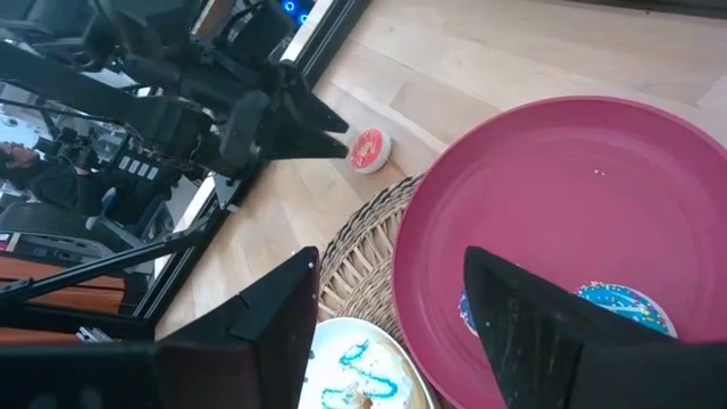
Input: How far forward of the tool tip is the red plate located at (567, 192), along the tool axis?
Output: about 0.123 meters
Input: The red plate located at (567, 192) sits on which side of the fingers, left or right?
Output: right
